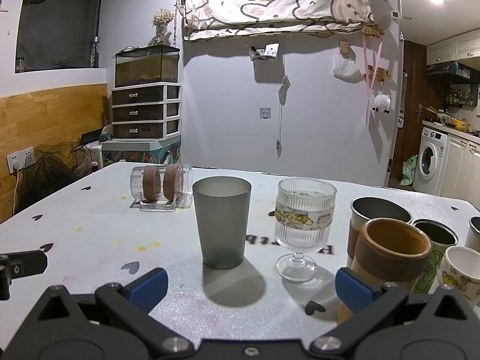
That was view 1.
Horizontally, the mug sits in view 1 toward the right.
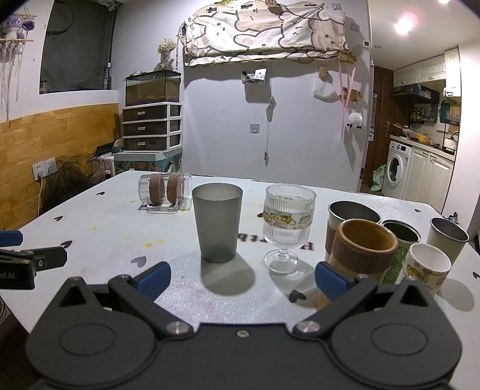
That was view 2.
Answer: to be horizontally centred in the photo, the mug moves left.
